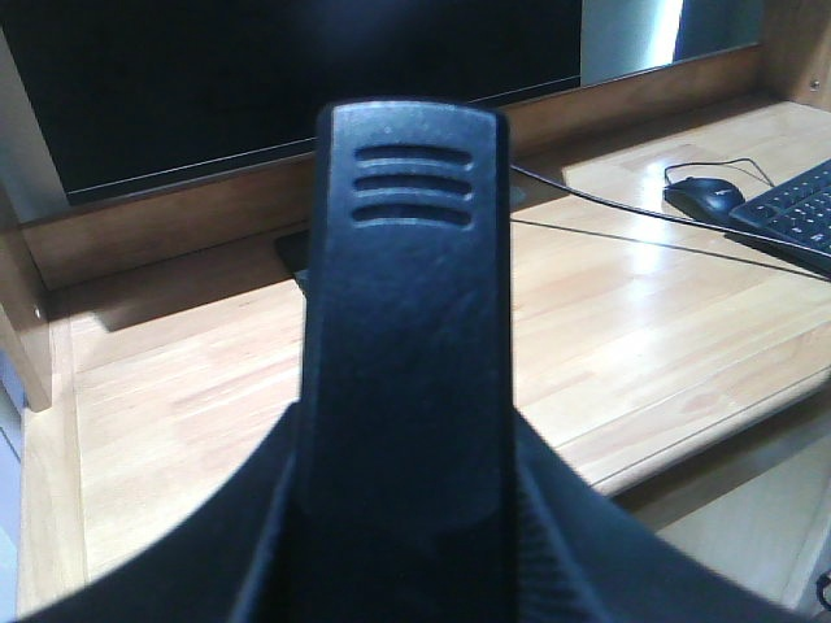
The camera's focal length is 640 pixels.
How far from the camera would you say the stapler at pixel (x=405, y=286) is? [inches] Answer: around 3.9 in
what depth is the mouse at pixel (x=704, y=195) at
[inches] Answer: around 29.7 in
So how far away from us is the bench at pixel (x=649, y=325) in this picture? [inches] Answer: around 23.5 in
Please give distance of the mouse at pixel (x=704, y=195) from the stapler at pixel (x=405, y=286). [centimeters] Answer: around 75.3 cm
